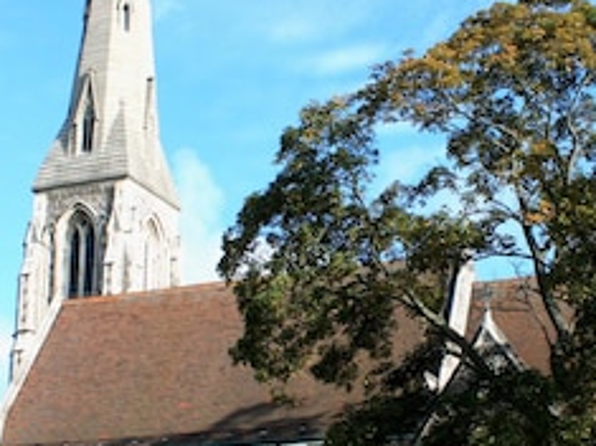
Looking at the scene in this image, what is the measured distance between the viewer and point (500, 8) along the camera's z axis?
23.6m

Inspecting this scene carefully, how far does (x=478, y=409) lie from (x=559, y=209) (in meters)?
4.50

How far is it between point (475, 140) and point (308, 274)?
13.2 ft

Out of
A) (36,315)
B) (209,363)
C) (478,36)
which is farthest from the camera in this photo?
(36,315)

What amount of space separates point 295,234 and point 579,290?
18.4 ft

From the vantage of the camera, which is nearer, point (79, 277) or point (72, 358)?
point (72, 358)

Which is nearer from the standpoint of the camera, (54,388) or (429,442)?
(429,442)

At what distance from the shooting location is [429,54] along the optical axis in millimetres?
23050

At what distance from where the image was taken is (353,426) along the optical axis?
81.2 ft

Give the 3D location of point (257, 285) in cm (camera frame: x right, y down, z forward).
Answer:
(-77, 118, 2371)

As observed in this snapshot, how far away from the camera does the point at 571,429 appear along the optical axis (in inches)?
814

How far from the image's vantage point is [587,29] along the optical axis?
22.8 metres

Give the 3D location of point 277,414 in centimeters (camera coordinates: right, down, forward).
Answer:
(-57, 543, 3524)

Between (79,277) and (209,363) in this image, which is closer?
(209,363)

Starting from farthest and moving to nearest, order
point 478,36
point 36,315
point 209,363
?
point 36,315 → point 209,363 → point 478,36

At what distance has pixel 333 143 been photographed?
23739 mm

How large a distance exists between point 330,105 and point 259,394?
14.3 metres

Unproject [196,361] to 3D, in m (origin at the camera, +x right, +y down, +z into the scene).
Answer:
(-3.11, 4.25, 38.37)

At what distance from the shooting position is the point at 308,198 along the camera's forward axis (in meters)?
23.6

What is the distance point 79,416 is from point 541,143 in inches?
804

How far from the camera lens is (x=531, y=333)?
110 feet

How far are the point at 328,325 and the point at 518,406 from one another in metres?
4.14

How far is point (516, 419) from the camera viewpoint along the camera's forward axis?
22344 millimetres
